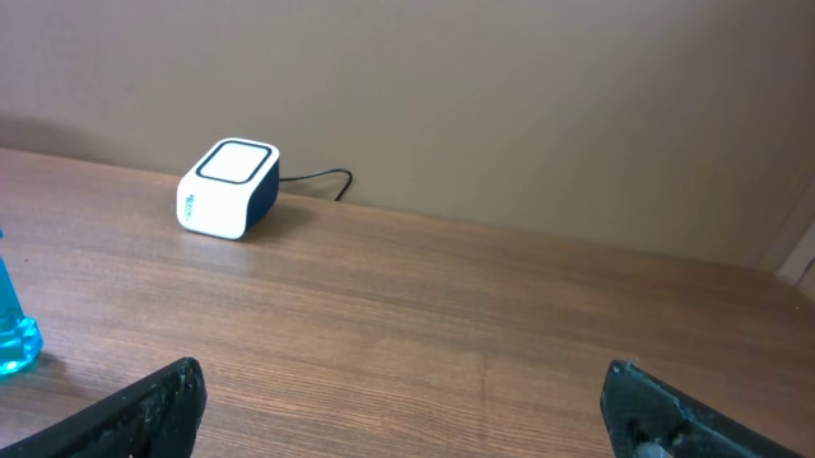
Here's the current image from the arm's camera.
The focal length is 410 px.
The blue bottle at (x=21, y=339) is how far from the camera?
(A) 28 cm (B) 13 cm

(A) 28 cm

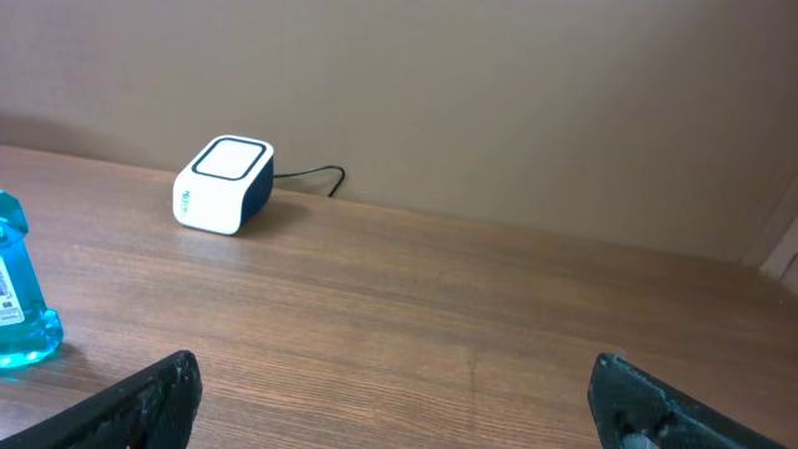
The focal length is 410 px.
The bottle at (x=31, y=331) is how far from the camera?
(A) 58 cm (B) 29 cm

(B) 29 cm

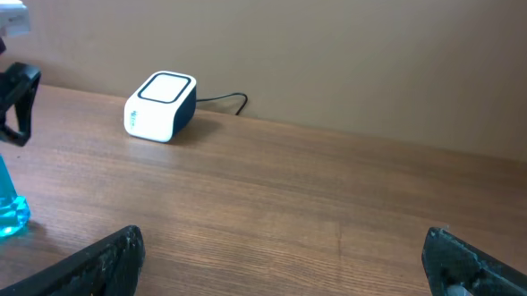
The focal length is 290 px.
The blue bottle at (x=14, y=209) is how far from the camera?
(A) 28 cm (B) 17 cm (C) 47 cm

(A) 28 cm

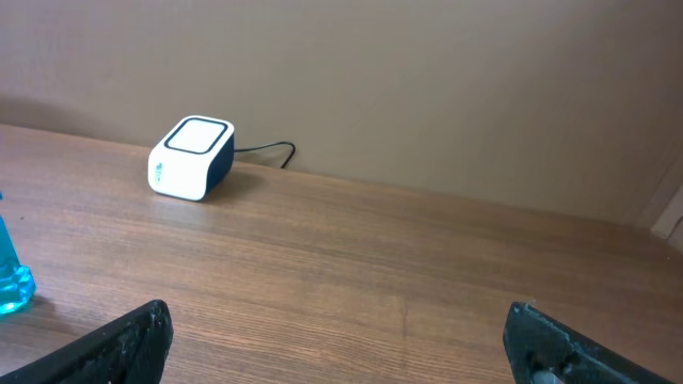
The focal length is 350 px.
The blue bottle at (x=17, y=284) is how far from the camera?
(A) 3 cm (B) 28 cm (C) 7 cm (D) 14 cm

(B) 28 cm

